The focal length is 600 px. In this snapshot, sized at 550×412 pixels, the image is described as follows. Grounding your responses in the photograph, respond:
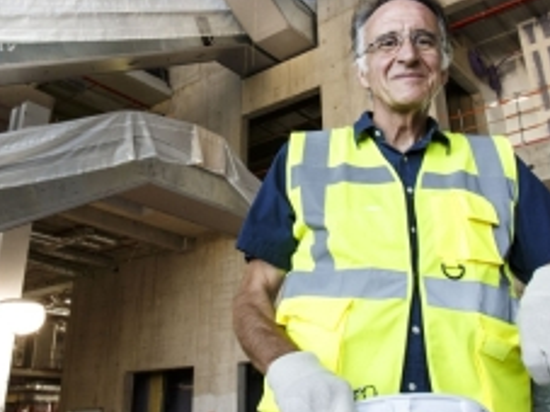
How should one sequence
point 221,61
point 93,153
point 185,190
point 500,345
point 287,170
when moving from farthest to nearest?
point 221,61, point 185,190, point 93,153, point 287,170, point 500,345

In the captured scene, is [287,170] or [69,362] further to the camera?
[69,362]

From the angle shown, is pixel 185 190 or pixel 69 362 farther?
pixel 69 362

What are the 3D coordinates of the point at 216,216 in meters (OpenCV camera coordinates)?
(-1.11, 0.13, 11.46)

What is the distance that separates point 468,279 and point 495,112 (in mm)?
11868

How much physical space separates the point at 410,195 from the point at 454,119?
11765 millimetres

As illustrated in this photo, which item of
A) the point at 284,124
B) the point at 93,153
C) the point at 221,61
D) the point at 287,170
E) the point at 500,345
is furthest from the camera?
the point at 284,124

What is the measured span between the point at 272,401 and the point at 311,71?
1136 centimetres

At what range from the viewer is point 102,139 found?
26.9 ft

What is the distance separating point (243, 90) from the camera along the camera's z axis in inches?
531

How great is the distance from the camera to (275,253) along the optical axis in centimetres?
157

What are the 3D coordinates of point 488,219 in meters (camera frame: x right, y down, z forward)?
(0.49, 0.02, 1.42)

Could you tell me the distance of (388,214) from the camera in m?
1.43

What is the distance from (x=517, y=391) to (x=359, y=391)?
35 centimetres

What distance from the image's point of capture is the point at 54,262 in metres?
17.5

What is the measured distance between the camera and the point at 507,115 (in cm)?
1212

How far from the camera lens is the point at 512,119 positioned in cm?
1195

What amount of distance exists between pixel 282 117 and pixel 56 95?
218 inches

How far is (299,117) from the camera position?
14.8m

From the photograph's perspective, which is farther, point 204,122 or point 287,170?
point 204,122

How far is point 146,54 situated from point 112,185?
2265 millimetres

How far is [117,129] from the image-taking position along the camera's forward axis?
8391 millimetres

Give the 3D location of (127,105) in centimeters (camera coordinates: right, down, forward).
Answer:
(-378, -263, 1506)
